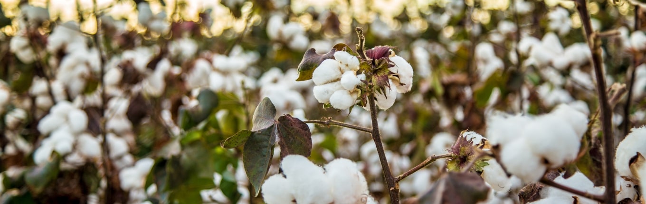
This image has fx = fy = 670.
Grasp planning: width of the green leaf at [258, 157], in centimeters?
2.9 cm.
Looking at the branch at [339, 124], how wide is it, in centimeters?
0.5 cm.
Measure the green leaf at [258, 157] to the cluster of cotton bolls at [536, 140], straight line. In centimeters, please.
27.4 cm.
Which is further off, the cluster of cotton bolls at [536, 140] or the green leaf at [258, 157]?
The green leaf.
